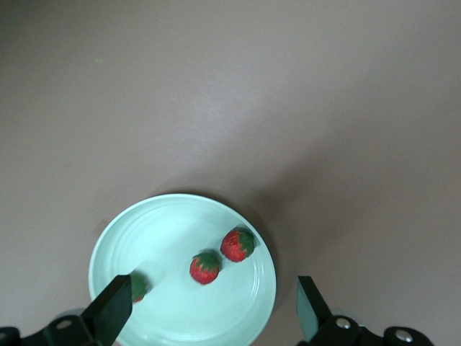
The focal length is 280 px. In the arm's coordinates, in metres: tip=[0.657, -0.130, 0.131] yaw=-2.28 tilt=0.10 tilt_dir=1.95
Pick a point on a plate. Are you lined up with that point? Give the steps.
Plate: pixel (155, 237)
Where the gripper would land: (228, 215)
Gap right in the picture ≈ -0.080 m
Gap up in the picture ≈ -0.028 m
Picture right, in the arm's axes = (cos(yaw), sin(yaw)) = (cos(-2.28), sin(-2.28)) = (-0.651, -0.759)
Picture up, in the arm's axes = (-sin(yaw), cos(yaw)) = (0.759, -0.651)
Move = gap right * picture right + gap up * picture up = -0.080 * (-0.651, -0.759) + (-0.028) * (0.759, -0.651) = (0.031, 0.079) m
Goal = tip + move = (0.657, -0.130) + (0.031, 0.079) = (0.688, -0.051) m
Length of the move = sqrt(0.031^2 + 0.079^2) = 0.085 m
Lined up (within 0.02 m)? 0.085 >= 0.02, so no
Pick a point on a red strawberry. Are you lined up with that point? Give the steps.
Red strawberry: pixel (238, 245)
Where the gripper would land: (228, 215)
Gap right in the picture ≈ 0.010 m
Gap up in the picture ≈ -0.026 m
Picture right, in the arm's axes = (cos(yaw), sin(yaw)) = (cos(-2.28), sin(-2.28)) = (-0.651, -0.759)
Picture up, in the arm's axes = (-sin(yaw), cos(yaw)) = (0.759, -0.651)
Move = gap right * picture right + gap up * picture up = 0.010 * (-0.651, -0.759) + (-0.026) * (0.759, -0.651) = (-0.026, 0.009) m
Goal = tip + move = (0.657, -0.130) + (-0.026, 0.009) = (0.631, -0.121) m
Length of the move = sqrt((-0.026)^2 + 0.009^2) = 0.028 m
Lined up (within 0.02 m)? 0.028 >= 0.02, so no
